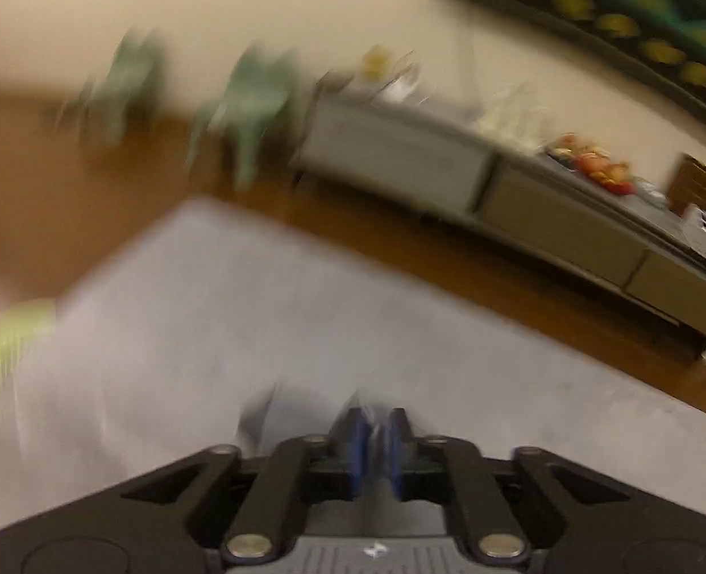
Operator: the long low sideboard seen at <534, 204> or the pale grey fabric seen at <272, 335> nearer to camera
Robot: The pale grey fabric is closest.
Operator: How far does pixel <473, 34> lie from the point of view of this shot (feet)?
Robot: It's 4.3 feet away.
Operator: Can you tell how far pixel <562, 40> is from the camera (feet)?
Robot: Maybe 4.0 feet.
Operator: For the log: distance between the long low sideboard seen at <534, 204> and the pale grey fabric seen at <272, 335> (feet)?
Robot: I get 3.5 feet.
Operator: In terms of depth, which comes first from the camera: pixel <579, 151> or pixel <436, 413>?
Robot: Should be pixel <436, 413>.
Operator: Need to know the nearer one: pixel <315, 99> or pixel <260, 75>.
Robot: That's pixel <315, 99>.
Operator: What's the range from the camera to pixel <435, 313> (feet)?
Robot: Somewhere near 1.8 feet.
